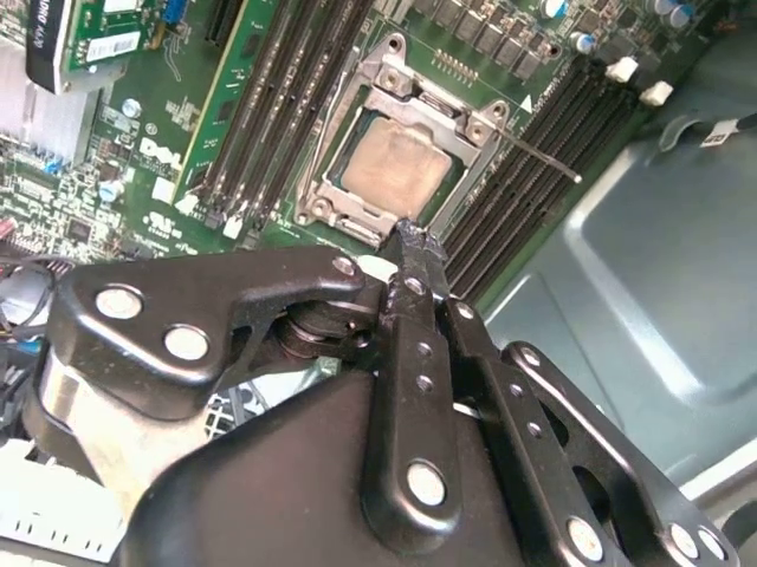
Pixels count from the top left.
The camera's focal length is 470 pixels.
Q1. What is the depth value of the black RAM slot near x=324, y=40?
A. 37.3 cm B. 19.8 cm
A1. B

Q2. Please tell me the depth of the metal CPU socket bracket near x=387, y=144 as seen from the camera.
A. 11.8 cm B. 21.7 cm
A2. B

